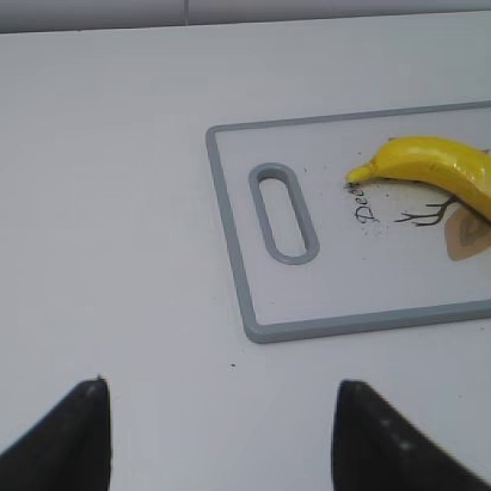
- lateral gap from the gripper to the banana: 175 millimetres to the right
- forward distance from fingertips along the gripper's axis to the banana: 354 millimetres
